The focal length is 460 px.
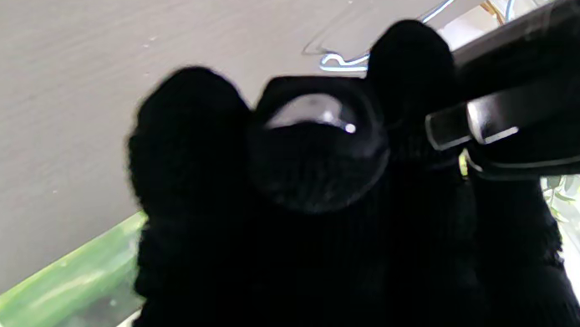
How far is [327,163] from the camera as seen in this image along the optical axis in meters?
0.067

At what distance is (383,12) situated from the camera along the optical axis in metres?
0.336

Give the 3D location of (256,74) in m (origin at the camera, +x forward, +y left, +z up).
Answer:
(0.285, 0.019, 0.055)

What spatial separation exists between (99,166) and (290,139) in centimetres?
22.6

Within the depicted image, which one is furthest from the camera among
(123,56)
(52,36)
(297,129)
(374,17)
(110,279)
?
(110,279)

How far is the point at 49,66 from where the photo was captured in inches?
5.89

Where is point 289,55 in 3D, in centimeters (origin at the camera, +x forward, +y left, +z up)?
(29.3, 0.0, 6.9)

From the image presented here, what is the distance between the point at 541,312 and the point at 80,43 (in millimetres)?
144

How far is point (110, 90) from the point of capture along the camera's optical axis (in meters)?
0.190

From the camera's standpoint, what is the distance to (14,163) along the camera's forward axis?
0.667 feet

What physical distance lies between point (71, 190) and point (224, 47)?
0.129 metres

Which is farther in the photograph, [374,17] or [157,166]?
[374,17]

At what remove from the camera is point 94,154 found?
249 millimetres

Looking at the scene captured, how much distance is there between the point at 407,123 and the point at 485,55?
2.0 centimetres

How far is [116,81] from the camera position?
0.185 m

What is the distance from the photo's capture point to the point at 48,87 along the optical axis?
162mm

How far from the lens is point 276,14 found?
215 millimetres

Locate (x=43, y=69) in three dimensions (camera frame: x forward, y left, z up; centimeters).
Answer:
(14.9, 7.1, 2.8)

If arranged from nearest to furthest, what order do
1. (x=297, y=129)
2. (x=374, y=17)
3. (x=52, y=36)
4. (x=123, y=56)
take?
(x=297, y=129) < (x=52, y=36) < (x=123, y=56) < (x=374, y=17)

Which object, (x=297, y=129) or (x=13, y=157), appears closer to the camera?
(x=297, y=129)

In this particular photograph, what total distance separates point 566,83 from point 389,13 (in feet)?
1.003

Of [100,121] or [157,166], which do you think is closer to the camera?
[157,166]

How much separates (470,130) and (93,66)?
0.129 metres
